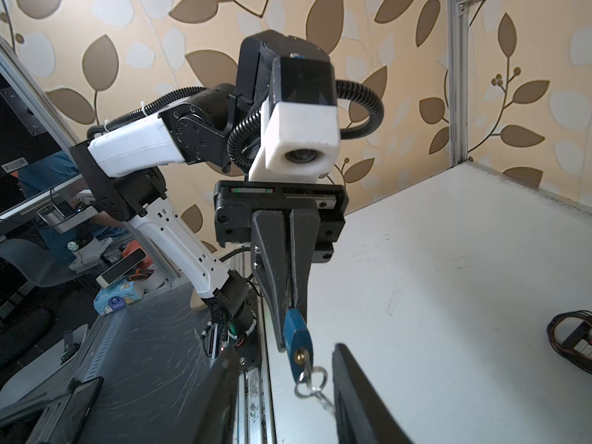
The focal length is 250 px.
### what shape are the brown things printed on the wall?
leaf shaped

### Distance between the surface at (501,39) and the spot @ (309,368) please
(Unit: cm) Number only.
80.7

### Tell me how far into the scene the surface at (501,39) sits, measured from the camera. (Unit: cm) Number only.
58.6

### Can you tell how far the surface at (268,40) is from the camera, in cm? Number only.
19.3

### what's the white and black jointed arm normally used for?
gripping and moving objects

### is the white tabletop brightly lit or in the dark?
brightly lit

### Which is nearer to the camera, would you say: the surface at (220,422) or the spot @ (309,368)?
surface at (220,422)

